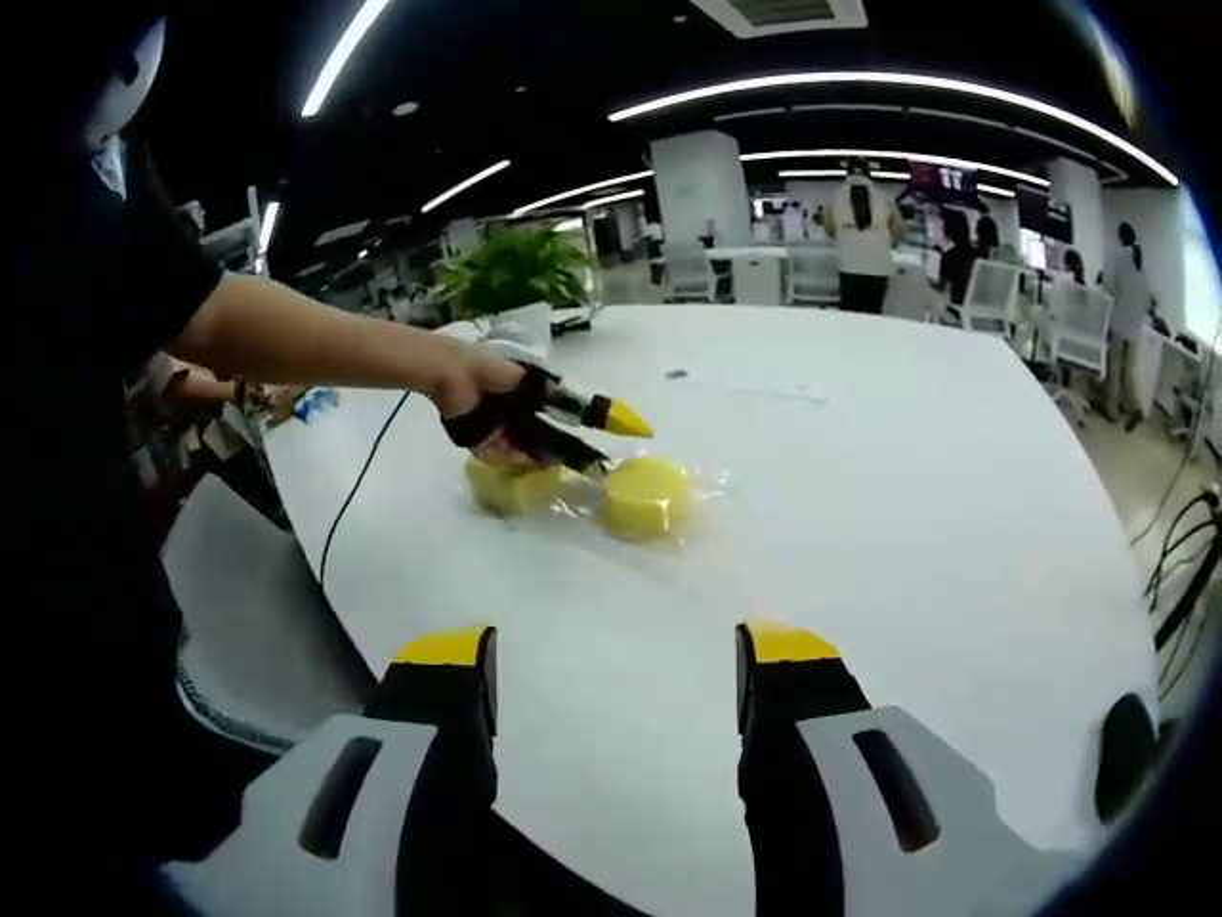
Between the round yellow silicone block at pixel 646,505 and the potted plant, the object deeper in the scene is the potted plant.
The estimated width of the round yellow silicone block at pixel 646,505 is 7 cm.
